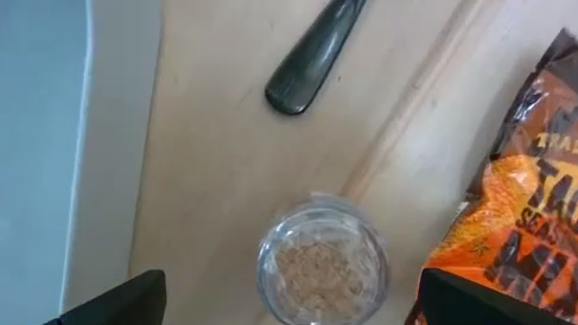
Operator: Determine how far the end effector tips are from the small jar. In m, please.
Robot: I'd put it at 0.010m.
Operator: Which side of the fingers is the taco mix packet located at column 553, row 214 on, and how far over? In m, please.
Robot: My estimate is 0.095m right.
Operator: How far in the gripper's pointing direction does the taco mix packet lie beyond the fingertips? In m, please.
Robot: 0.032m from the fingertips.
